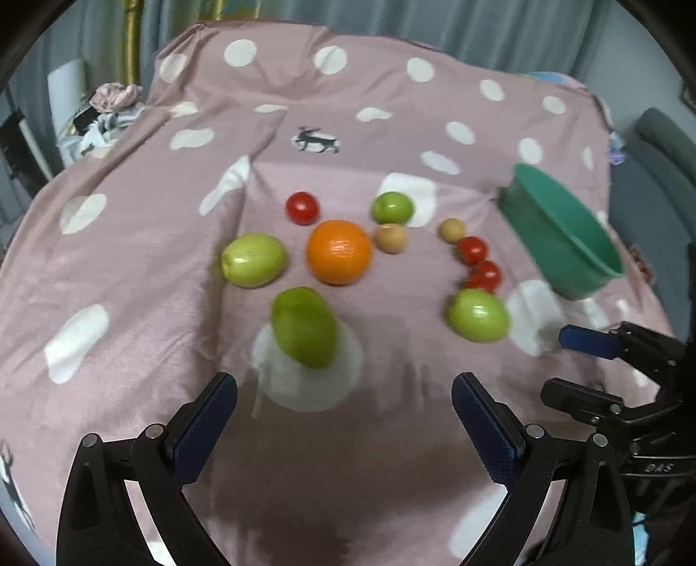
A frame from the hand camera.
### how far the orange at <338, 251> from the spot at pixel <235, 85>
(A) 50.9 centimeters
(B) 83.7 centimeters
(A) 50.9 centimeters

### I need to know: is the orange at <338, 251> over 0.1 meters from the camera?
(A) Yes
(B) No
(A) Yes

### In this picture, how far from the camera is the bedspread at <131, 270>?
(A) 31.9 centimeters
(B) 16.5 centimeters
(B) 16.5 centimeters

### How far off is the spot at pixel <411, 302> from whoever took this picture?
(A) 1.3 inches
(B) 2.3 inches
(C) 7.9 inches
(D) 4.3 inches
(C) 7.9 inches

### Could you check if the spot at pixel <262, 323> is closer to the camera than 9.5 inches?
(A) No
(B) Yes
(B) Yes

